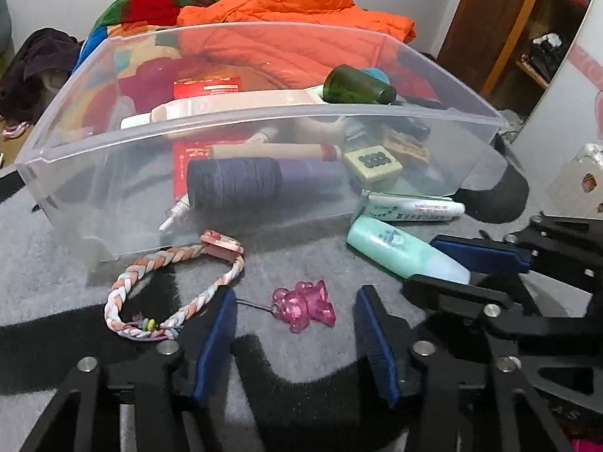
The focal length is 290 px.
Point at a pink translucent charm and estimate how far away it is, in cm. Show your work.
Location: (308, 302)
Edges: (274, 311), (329, 301)
Apparent size = sqrt((329 - 274)^2 + (311 - 301)^2) = 56 px
Real size ≈ 2.5 cm
Depth = focal length * real size / apparent size = 290 * 2.5 / 56 = 12.9 cm
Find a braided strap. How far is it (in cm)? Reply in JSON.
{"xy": [217, 245], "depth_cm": 12.9}
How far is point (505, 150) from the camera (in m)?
0.264
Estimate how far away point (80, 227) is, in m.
0.099
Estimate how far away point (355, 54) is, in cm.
24.0
